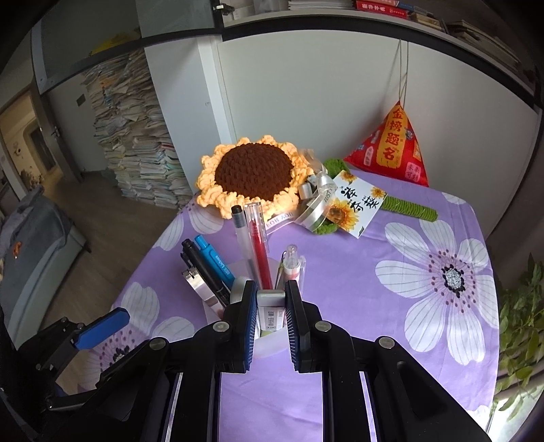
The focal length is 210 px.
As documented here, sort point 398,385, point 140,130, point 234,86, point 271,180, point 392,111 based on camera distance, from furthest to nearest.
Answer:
point 140,130, point 234,86, point 392,111, point 271,180, point 398,385

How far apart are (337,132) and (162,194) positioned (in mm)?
1042

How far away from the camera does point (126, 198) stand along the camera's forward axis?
1.383 meters

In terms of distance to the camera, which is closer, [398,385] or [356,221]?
[398,385]

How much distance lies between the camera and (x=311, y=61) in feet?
1.299

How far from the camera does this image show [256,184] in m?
0.302

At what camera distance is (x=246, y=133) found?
63.7cm

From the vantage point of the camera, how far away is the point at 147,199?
1.263m

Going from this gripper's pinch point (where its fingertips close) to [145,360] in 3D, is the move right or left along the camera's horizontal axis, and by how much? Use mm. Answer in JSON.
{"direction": "left", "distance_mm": 45}

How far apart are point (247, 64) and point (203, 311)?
2.001 feet

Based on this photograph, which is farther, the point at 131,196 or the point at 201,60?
the point at 131,196

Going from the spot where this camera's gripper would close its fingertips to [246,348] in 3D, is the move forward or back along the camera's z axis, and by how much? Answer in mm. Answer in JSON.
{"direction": "back", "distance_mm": 59}

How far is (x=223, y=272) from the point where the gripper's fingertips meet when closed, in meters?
0.044

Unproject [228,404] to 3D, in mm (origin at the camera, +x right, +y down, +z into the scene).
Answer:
(-43, 180, 161)

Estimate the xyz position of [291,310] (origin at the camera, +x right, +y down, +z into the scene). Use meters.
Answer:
(0.010, 0.036, 0.092)

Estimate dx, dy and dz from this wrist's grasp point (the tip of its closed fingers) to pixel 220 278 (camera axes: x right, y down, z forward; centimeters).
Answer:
(-3.9, -0.1, 2.4)

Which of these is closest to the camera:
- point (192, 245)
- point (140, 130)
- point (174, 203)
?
point (192, 245)

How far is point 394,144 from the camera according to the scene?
1.225ft

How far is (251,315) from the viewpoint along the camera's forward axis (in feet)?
0.290

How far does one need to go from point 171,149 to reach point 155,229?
0.506 meters

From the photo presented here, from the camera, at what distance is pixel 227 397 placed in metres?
0.167

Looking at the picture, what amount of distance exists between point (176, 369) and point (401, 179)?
48.6 centimetres

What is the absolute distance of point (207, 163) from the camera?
0.358 m

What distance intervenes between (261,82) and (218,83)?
0.454 ft

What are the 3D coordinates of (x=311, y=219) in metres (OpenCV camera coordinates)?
(0.055, -0.017, 0.273)

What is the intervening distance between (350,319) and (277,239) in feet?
0.489
